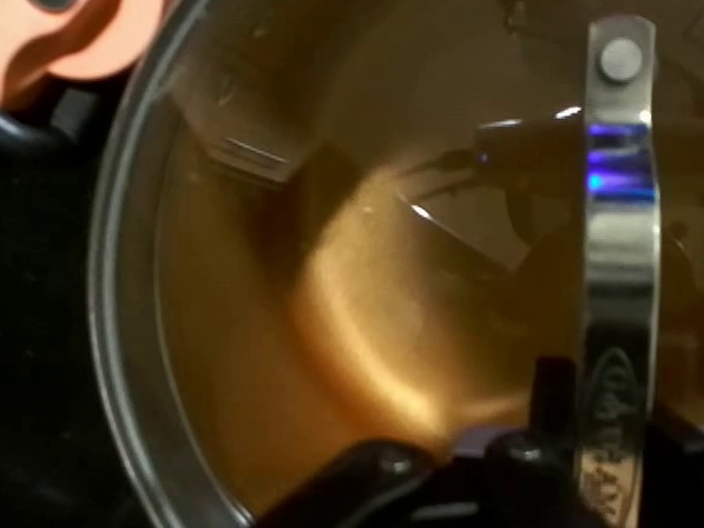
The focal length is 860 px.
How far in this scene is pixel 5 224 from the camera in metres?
0.38

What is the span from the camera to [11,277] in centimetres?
38.7

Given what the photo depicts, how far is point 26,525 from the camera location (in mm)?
419

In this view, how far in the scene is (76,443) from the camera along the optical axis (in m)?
0.40

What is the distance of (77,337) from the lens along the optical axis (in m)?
0.39

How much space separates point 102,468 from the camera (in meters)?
0.40

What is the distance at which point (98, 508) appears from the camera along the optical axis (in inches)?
16.12

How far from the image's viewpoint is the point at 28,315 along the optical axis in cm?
39.0

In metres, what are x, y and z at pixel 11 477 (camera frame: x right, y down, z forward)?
(-0.159, 0.101, 0.414)

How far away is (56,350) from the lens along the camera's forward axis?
392 millimetres
